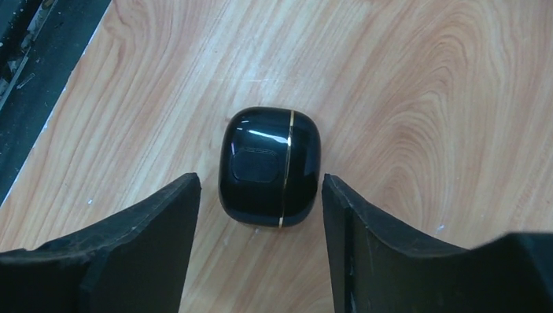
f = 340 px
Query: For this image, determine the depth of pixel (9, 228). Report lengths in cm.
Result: Around 16.4 centimeters.
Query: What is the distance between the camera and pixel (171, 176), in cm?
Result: About 16.6 centimeters.
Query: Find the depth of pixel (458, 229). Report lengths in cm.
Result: Its depth is about 17.0 centimeters.
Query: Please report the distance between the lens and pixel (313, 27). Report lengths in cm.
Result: Estimated at 16.8 centimeters.
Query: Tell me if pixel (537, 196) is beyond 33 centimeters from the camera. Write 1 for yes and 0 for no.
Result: 0
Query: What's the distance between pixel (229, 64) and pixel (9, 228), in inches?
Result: Around 5.3 inches, point to point.
